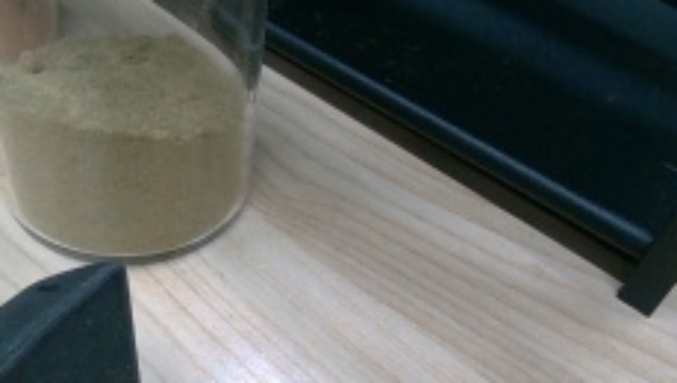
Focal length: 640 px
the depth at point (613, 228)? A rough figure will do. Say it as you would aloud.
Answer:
seven inches
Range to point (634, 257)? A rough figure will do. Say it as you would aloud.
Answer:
seven inches
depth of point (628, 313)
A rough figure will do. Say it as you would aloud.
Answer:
six inches
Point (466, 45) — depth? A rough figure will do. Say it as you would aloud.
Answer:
nine inches
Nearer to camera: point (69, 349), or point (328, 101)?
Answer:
point (69, 349)
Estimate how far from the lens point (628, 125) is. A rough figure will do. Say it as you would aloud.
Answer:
eight inches
